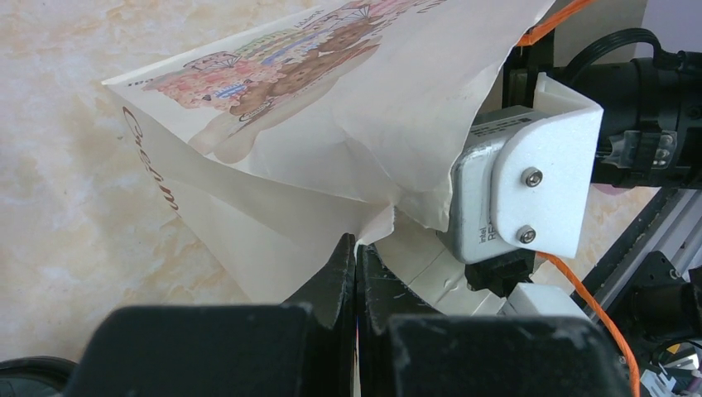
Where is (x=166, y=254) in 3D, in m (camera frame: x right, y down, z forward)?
(-0.163, 0.048, 0.304)

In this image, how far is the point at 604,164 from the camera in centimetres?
15.6

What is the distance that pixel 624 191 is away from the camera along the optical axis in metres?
0.526

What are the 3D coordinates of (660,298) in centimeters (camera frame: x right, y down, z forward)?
(35.5, 11.8, 41.3)

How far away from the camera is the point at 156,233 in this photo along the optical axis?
30.7 centimetres

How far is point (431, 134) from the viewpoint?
10.9cm

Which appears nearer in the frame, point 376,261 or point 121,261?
point 376,261

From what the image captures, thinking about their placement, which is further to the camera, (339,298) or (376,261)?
(376,261)

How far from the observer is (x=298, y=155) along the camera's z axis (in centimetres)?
14.4

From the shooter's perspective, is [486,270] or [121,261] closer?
[486,270]

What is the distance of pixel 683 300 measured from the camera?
0.392 metres

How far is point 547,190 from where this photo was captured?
10.5 cm

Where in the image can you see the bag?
(331,107)

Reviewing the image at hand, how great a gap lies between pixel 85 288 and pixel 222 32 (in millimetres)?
287

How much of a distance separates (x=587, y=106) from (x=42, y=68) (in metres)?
0.425

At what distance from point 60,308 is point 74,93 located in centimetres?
19.0

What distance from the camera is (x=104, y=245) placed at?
292 millimetres

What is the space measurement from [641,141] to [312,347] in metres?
0.164
